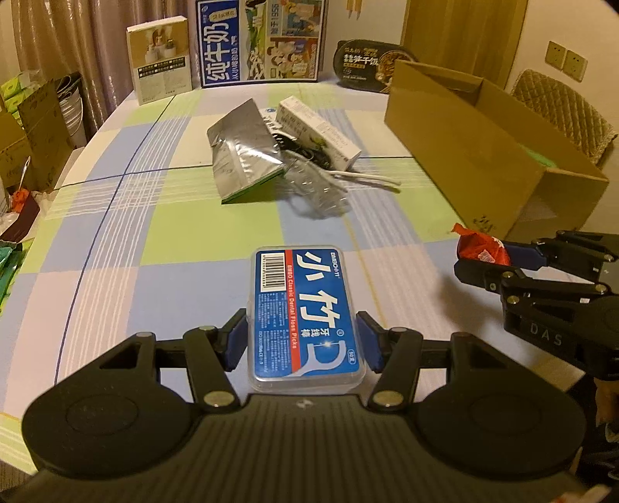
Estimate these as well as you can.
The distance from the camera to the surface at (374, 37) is 793mm.
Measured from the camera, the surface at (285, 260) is 157mm away.
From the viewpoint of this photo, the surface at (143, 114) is 486mm away.
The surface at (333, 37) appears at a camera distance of 1139mm.
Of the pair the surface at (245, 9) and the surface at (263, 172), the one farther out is the surface at (245, 9).
